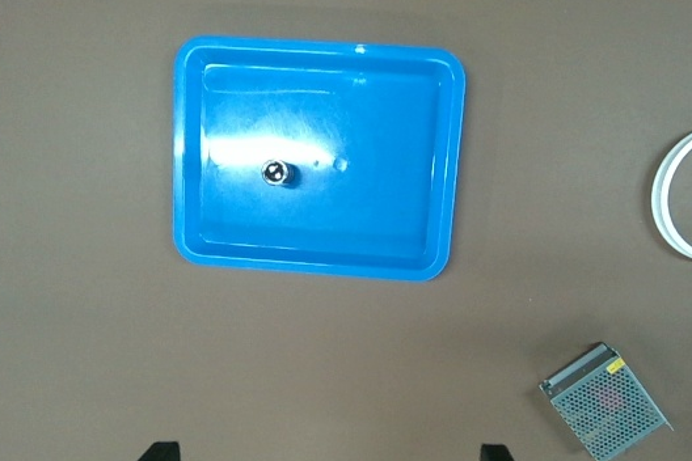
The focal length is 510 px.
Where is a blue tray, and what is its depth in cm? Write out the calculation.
Position in the image: (319, 149)
Edge pixels: (175, 146), (456, 167)
Size in the image = sqrt((456 - 175)^2 + (167 - 146)^2) = 282 px
Physical size ≈ 33.0 cm
Distance = focal length * physical size / size in the image = 510 * 33.0 / 282 = 59.7 cm
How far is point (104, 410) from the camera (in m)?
0.69
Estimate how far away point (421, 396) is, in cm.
66.5
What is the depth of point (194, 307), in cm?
65.8
